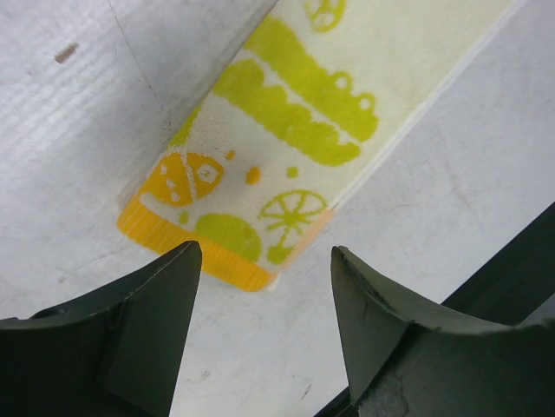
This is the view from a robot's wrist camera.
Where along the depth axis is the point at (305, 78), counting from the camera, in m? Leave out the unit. 0.192
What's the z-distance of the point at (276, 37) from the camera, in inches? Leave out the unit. 7.0
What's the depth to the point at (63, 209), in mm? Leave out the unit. 182
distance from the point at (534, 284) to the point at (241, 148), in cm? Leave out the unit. 37.8
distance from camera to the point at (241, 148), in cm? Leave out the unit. 19.8
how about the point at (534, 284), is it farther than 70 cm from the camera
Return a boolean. False
